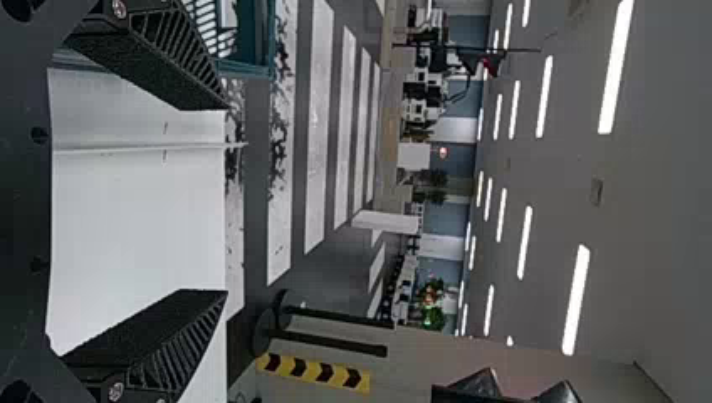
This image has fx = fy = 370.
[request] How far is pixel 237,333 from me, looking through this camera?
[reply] 222.2 cm
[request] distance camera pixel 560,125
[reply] 493.5 cm
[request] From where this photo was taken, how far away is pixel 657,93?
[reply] 278.7 cm
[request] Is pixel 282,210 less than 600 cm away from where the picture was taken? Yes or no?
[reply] yes
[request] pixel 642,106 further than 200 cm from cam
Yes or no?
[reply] yes
